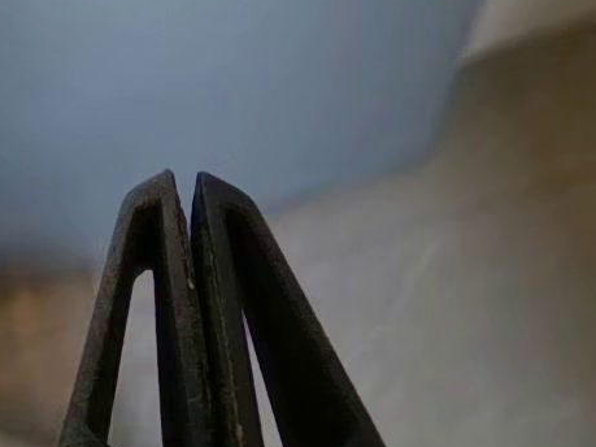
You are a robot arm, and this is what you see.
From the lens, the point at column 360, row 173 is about 107.8 centimeters away.
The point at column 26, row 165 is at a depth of 74.2 centimeters.
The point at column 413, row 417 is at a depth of 103.0 centimeters.
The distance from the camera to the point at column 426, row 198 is 110.6 centimeters.
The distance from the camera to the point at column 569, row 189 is 111.5 centimeters.
